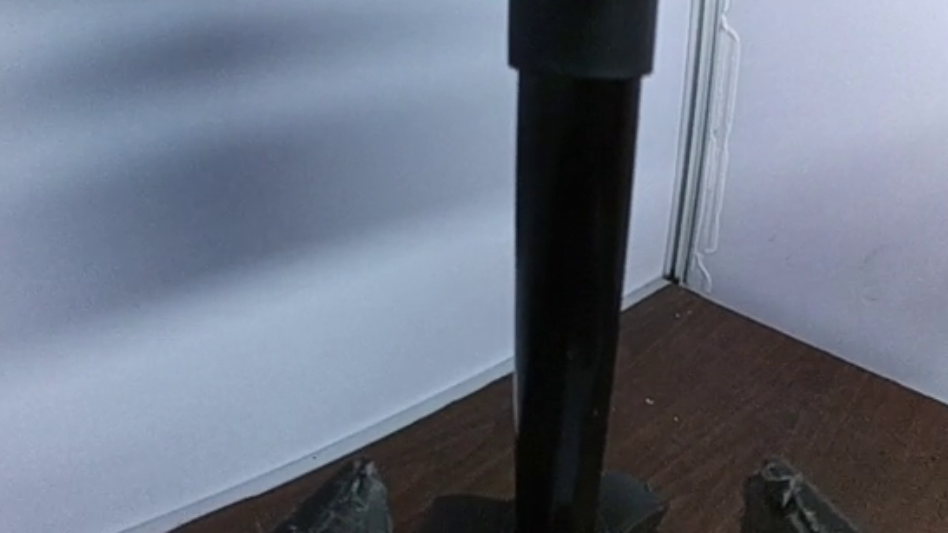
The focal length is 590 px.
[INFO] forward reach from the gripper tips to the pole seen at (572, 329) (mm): 12
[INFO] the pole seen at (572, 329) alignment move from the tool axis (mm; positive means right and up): [1, 28]
